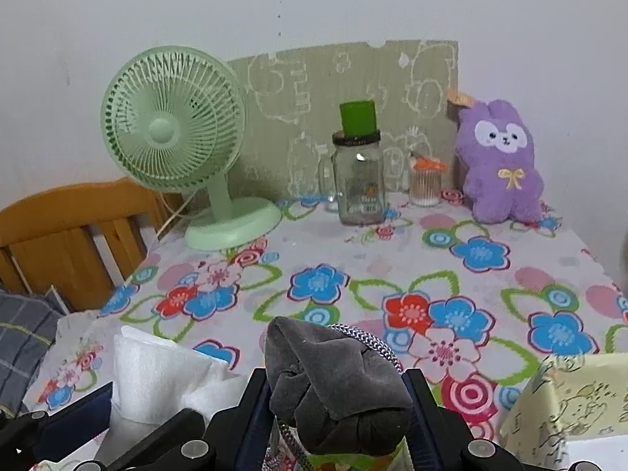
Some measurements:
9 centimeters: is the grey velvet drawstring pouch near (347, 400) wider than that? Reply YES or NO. NO.
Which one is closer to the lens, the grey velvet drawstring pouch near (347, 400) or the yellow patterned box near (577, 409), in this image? I'd say the grey velvet drawstring pouch.
